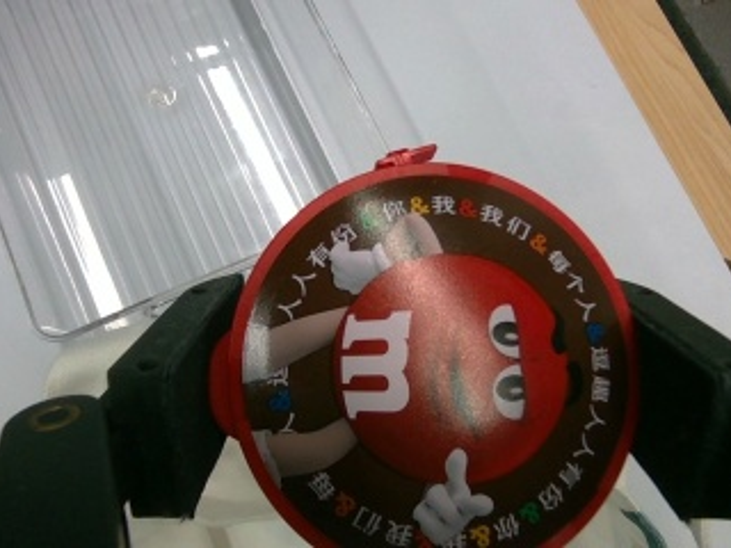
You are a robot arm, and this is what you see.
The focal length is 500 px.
spatial distance the point at column 684, row 261 to the round red tin @ column 432, row 361 (millimetres) ... 322
spatial distance the point at column 654, row 510 to the point at column 448, row 115 (millimetres) ... 265
spatial distance the point at column 295, row 199 to the point at column 277, row 165 (millimetres) ... 23
